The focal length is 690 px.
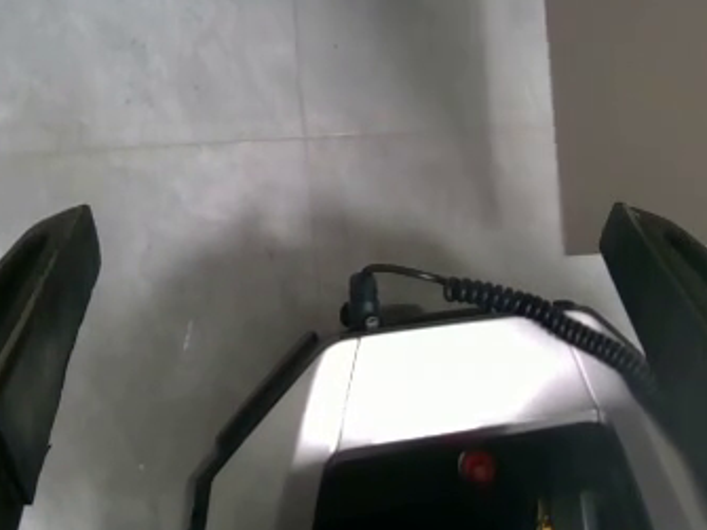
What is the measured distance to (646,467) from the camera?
0.605m

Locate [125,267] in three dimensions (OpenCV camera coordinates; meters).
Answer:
(-0.253, 0.002, 0.736)

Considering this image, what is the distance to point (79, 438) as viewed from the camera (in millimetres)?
724

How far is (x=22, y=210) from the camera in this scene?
708 millimetres

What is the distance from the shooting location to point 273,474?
52.6 centimetres

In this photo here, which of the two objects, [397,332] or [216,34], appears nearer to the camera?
[397,332]

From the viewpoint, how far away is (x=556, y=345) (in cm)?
57.7

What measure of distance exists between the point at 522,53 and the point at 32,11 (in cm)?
57.1

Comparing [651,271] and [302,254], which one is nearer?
[651,271]

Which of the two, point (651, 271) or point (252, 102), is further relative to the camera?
point (252, 102)

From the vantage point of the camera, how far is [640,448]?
1.977 feet

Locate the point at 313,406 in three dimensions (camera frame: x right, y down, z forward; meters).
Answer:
(-0.034, 0.109, 0.533)

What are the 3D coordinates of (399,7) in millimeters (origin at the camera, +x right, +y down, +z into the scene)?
(50, -306, 823)

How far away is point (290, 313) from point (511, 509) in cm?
32.2

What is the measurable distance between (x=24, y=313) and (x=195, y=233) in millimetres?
638

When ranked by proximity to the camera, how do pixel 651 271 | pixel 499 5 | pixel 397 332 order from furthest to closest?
1. pixel 499 5
2. pixel 397 332
3. pixel 651 271

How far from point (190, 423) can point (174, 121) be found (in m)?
0.336

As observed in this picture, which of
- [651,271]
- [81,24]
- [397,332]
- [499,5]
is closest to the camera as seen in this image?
[651,271]

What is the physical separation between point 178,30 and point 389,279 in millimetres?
390

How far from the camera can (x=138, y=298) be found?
74.0cm

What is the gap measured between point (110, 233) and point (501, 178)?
1.514 feet

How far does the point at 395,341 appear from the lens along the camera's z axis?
54.6cm

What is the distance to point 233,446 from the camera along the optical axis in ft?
1.746
